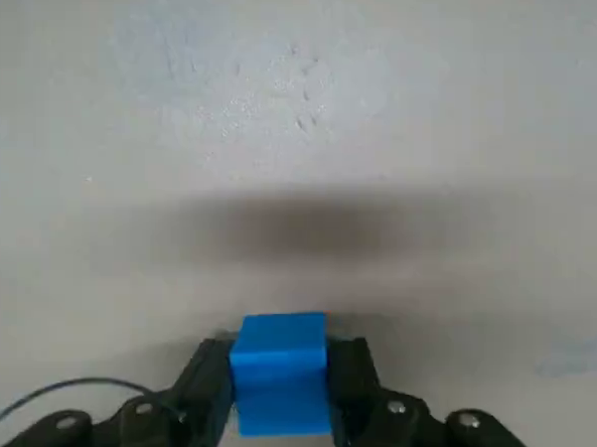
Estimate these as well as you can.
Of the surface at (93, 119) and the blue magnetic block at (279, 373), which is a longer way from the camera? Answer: surface at (93, 119)
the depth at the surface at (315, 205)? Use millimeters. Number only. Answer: 164
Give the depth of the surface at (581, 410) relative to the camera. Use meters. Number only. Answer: 0.175
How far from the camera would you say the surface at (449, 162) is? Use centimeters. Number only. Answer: 16.0
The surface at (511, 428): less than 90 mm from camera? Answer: no
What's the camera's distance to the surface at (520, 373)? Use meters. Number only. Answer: 0.173
